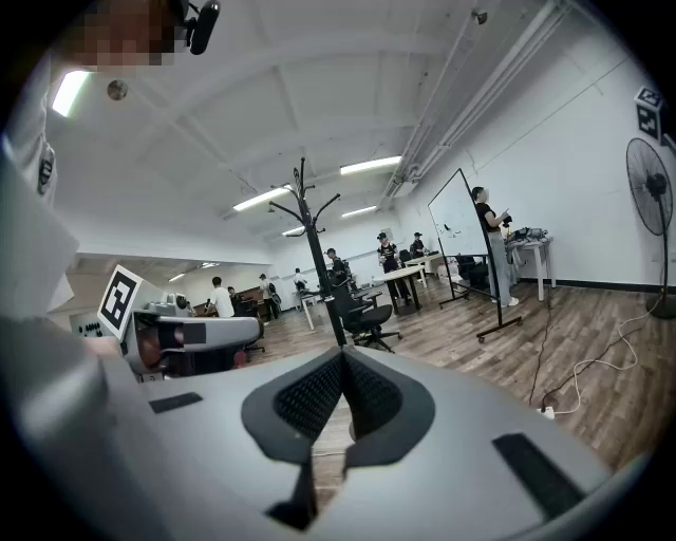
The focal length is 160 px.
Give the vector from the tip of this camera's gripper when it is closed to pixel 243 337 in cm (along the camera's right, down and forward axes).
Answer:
(-8.5, 1.0, 2.0)

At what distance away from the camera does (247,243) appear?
473.1cm

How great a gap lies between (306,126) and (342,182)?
201.6cm

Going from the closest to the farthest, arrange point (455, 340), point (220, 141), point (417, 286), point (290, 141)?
point (455, 340) < point (220, 141) < point (290, 141) < point (417, 286)

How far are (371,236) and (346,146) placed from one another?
10.371ft

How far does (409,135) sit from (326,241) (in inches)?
160.49

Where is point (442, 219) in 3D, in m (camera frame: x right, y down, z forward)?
(1.391, -0.709, 2.018)

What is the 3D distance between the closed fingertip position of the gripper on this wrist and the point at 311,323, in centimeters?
355.2

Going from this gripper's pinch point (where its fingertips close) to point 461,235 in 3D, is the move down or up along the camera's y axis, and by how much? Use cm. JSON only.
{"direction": "up", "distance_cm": 45.7}

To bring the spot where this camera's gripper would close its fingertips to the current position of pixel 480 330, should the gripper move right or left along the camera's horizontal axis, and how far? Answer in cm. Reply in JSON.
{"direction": "right", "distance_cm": 151.8}

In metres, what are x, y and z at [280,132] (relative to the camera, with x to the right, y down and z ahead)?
(-1.102, -2.372, 2.176)

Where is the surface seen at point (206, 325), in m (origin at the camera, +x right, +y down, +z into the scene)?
(-0.117, 0.048, 0.108)

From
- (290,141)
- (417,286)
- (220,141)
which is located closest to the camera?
(220,141)

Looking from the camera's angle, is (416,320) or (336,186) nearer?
(416,320)

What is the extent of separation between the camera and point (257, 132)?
200.9 centimetres

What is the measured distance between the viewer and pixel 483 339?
119.9 cm

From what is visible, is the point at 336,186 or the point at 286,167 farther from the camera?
the point at 336,186

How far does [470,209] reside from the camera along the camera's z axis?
1.297 m

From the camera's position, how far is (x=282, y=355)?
2.375m

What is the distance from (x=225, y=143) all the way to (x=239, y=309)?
112.76 inches

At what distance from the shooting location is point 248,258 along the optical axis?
464.4 cm

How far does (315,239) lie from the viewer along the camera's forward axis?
82.8cm

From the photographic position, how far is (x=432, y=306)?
8.447 feet

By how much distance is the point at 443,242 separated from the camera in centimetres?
223.4

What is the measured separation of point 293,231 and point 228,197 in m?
2.416

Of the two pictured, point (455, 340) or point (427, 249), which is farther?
point (427, 249)

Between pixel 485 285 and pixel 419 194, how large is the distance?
3.204 meters
